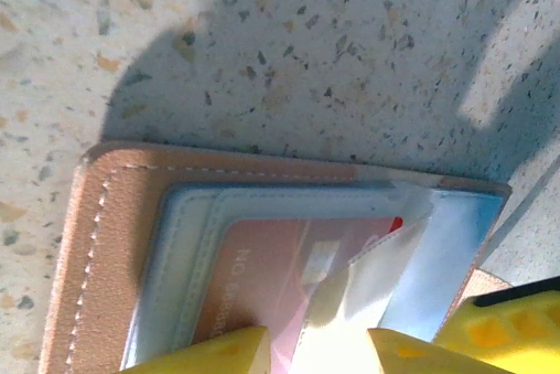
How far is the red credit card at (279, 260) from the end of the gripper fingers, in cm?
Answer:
2.2 centimeters.
